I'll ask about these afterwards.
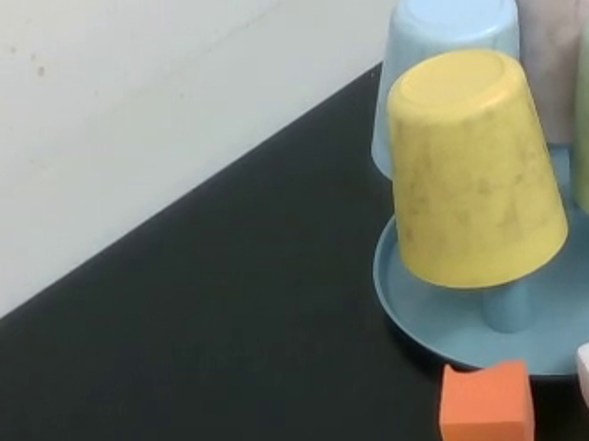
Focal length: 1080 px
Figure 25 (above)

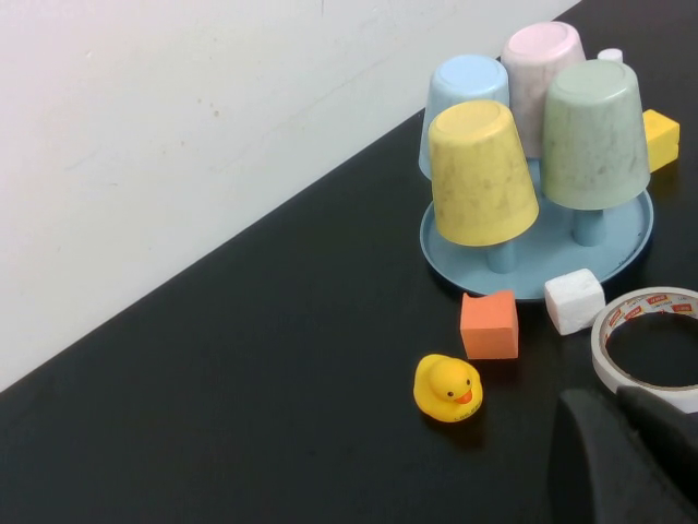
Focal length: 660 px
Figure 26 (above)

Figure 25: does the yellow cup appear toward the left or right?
Right
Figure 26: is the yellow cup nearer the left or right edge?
Right
